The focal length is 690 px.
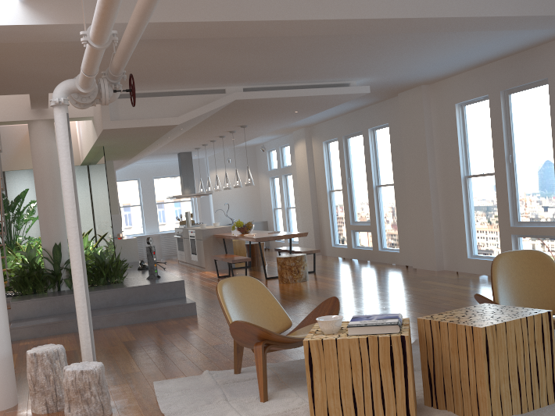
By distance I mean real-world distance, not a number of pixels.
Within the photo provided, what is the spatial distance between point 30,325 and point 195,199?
1093 cm

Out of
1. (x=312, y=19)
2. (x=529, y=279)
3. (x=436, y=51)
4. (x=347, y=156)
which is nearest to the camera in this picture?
(x=529, y=279)

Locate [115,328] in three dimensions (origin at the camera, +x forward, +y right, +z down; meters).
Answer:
(7.74, -1.83, 1.36)

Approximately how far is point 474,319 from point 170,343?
3.56 m

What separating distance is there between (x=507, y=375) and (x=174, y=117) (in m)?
5.52

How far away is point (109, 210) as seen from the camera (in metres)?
9.85

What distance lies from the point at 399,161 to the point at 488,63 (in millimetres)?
2675

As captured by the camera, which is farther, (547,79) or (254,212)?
(254,212)

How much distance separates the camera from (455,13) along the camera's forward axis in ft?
19.1

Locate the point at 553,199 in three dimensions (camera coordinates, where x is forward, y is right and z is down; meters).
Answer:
(8.05, 3.17, -0.09)

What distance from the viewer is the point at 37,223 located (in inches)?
507

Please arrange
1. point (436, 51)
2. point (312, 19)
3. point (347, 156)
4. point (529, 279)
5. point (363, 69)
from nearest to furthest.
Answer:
point (529, 279) → point (312, 19) → point (436, 51) → point (363, 69) → point (347, 156)

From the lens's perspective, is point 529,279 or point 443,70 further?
point 443,70

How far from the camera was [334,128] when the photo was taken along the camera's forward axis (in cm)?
1348

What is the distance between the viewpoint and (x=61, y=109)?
16.5ft

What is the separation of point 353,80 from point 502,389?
5.99m

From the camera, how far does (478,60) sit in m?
8.52

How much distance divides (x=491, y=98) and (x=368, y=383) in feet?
20.2

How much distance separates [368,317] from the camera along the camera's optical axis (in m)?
3.90

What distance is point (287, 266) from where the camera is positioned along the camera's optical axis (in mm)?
10337

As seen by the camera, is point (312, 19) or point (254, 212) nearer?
point (312, 19)

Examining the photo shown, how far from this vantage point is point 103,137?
881cm

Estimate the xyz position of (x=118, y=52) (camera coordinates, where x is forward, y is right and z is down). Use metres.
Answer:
(4.89, -1.12, -1.09)
